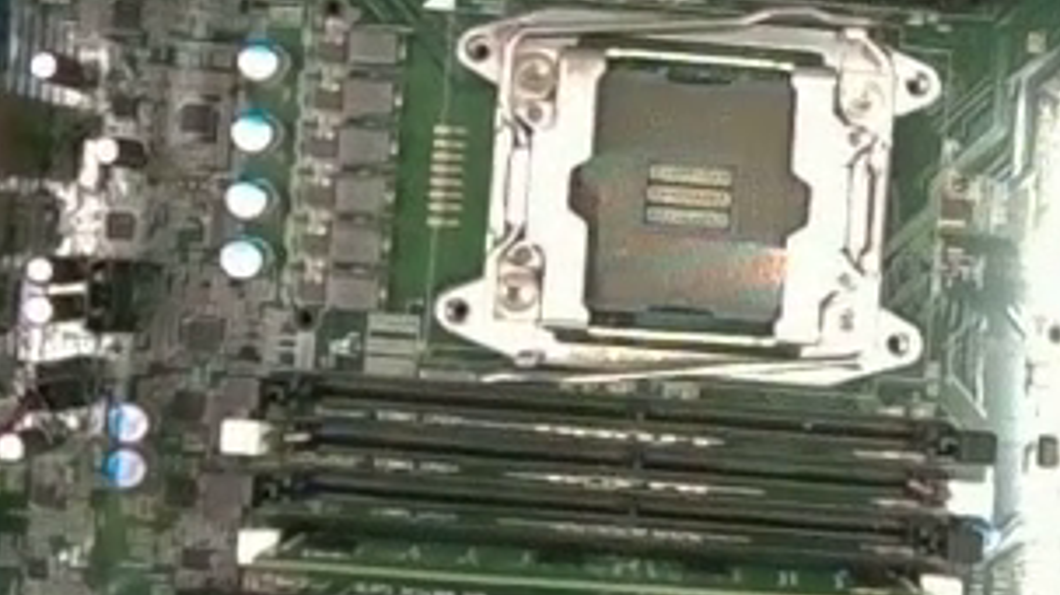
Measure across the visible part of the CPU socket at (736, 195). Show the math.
Actual size: about 8.3 cm
Edges: (496, 178), (884, 206)
Size in the image = sqrt((884 - 496)^2 + (206 - 178)^2) = 389 px
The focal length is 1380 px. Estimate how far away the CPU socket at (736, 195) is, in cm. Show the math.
Distance = focal length * actual size / size in the image = 1380 * 8.3 / 389 = 29.4 cm
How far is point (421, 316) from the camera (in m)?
0.296
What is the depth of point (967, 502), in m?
0.293
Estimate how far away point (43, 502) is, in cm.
29.4
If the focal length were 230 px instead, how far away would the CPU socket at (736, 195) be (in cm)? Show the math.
Distance = focal length * actual size / size in the image = 230 * 8.3 / 389 = 4.9 cm
